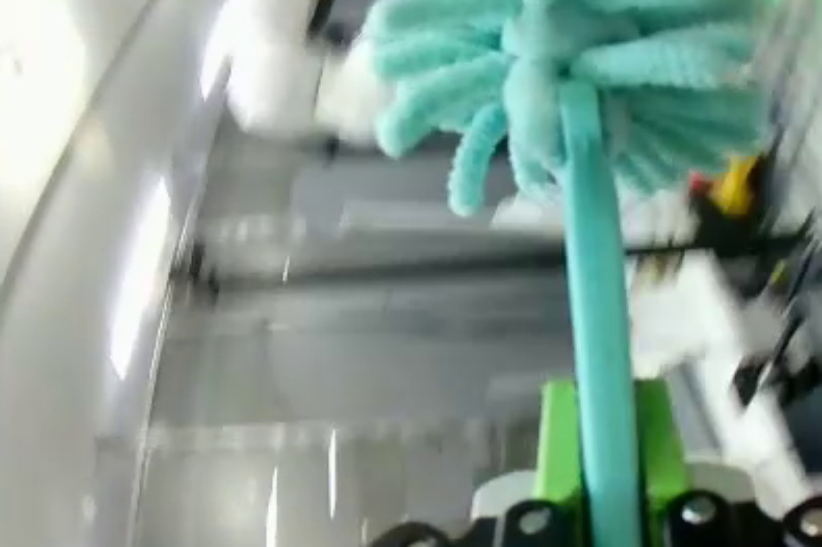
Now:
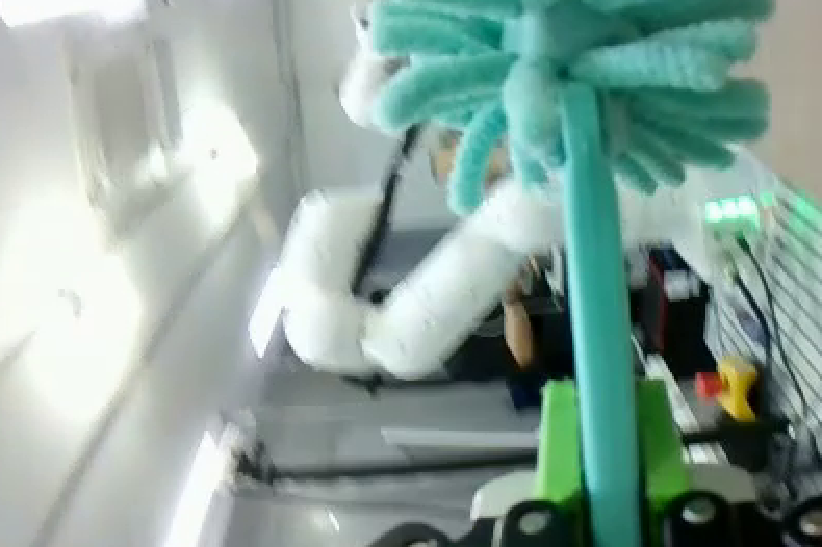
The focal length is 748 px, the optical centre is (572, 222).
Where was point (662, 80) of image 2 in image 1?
moved
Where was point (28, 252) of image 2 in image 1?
out of view
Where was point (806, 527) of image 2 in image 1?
on the gripper
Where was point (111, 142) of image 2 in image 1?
out of view
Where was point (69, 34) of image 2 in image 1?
out of view
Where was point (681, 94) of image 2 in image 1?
moved
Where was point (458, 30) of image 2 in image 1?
moved
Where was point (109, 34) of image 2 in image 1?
out of view
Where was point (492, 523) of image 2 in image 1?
on the gripper
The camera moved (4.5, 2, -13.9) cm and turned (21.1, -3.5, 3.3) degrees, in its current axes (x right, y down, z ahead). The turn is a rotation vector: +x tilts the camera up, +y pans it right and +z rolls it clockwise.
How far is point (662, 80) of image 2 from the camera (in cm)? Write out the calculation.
In image 1: it moved, so can't triangulate
Depth by eye ≈ 12.9 cm
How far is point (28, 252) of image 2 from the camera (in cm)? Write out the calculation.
In image 1: out of view, so can't triangulate
Depth by eye ≈ 202.8 cm
